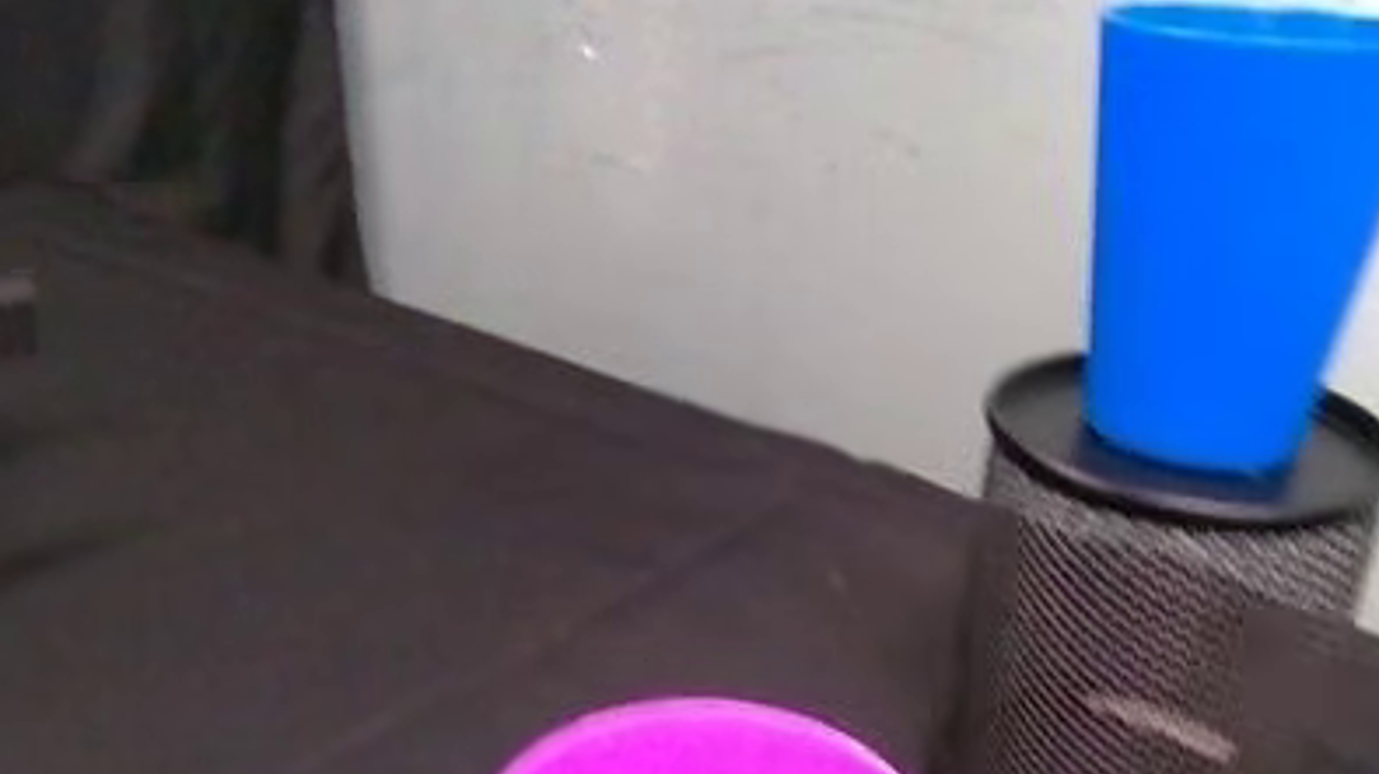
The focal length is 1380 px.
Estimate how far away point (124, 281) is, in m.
0.656
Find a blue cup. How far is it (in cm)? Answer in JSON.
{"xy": [1254, 141], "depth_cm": 23.9}
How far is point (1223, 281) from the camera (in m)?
0.254
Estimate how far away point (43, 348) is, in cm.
57.7
